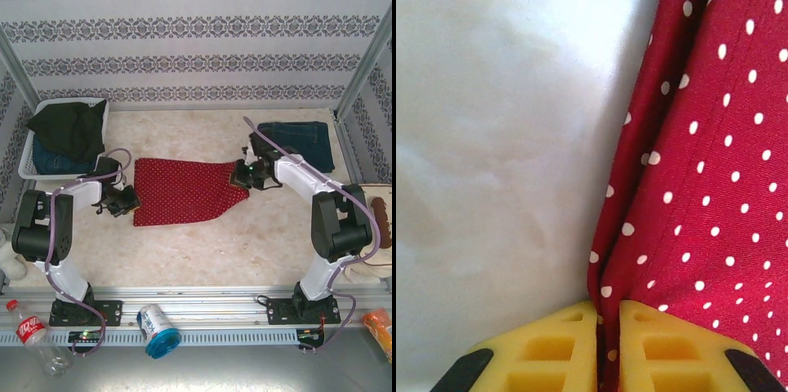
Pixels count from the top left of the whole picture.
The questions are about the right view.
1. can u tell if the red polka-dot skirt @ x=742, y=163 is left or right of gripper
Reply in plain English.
I'd say right.
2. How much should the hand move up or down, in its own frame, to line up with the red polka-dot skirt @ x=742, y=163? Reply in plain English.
4.2 cm up in the tool frame.
